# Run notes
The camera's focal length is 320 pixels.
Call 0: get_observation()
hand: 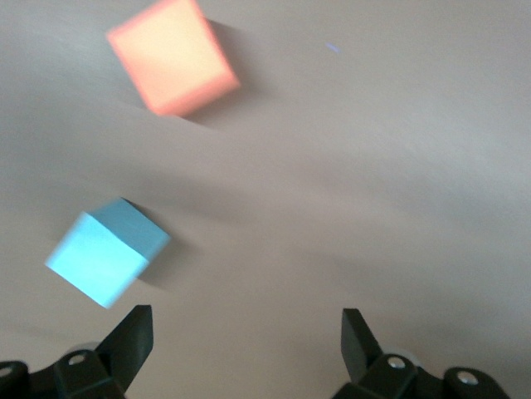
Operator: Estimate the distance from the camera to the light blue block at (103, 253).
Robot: approx. 259 millimetres
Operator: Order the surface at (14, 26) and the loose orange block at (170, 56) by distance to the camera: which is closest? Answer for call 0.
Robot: the loose orange block at (170, 56)
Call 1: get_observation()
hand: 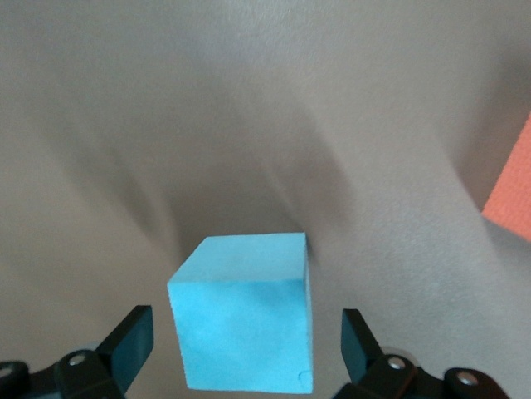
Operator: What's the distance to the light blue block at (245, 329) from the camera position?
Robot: approx. 143 millimetres
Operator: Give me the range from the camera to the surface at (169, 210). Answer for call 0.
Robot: approx. 310 millimetres
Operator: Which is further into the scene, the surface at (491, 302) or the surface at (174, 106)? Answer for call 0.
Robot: the surface at (491, 302)
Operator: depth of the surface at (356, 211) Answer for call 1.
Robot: approx. 182 millimetres
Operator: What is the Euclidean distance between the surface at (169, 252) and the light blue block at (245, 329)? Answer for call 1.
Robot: approx. 85 millimetres
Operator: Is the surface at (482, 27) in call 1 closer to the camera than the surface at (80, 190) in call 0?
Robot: yes
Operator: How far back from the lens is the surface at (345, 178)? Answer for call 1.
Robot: approx. 178 millimetres
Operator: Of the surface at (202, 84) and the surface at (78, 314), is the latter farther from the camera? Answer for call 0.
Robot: yes
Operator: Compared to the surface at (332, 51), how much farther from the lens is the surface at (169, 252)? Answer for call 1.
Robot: approx. 42 millimetres
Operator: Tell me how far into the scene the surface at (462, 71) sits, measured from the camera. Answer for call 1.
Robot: approx. 157 millimetres
